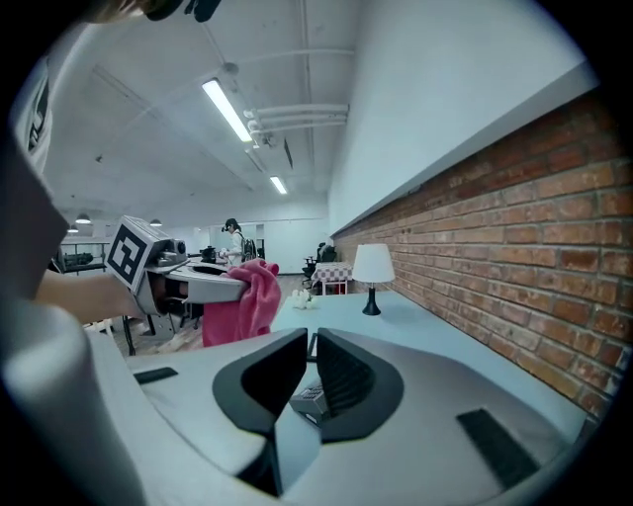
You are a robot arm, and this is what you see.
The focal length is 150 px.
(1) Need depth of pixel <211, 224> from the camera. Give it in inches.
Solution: 187 inches
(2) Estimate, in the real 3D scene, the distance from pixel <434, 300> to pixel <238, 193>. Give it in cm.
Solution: 593 centimetres
